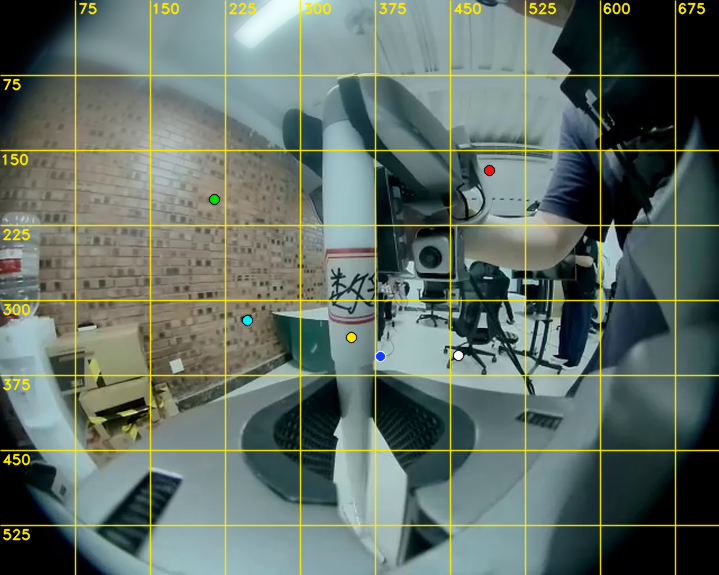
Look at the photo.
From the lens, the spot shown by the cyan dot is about 1.4 meters away.
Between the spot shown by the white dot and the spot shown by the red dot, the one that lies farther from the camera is the spot shown by the red dot.
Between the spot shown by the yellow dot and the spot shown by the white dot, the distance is 2.1 meters.
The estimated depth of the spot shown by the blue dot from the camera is 1.9 meters.
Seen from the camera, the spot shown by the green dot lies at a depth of 1.0 meters.
